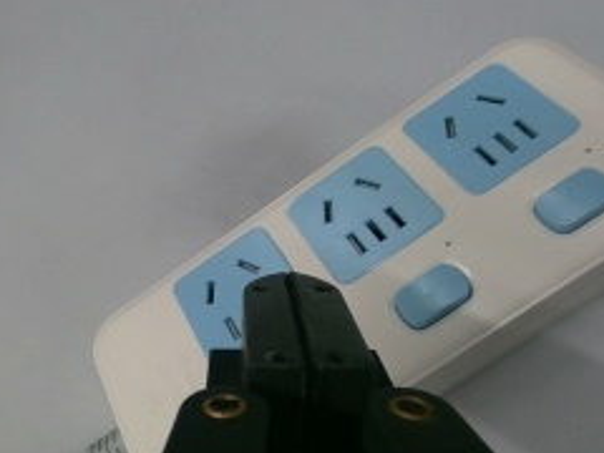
Width of the blue switch please. Measure in centimeters. No need to be exact.
Answer: 1 centimetre
Tell me the actual length of the blue switch. Measure in centimeters. No need to be exact.
Answer: 2 centimetres
What distance is the blue switch from the camera at (centimeters)? No need to be exact.
Answer: 13 centimetres
